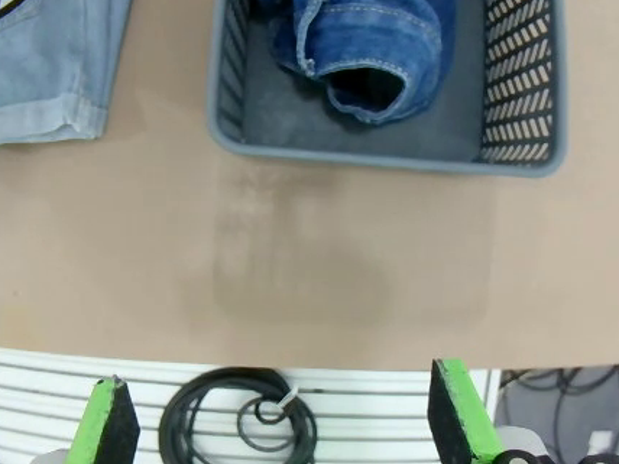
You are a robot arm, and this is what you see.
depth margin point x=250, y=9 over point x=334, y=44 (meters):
0.121
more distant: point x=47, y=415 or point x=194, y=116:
point x=47, y=415
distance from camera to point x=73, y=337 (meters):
0.421
